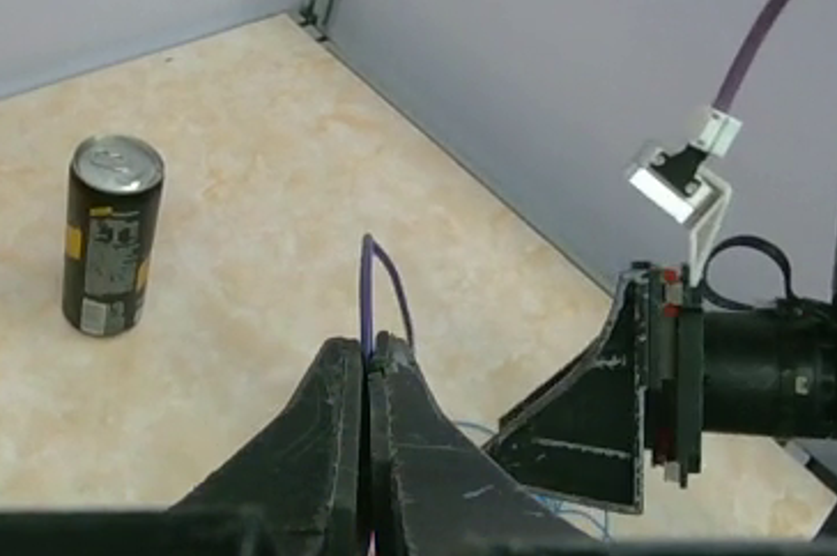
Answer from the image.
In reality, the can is 52 mm wide.
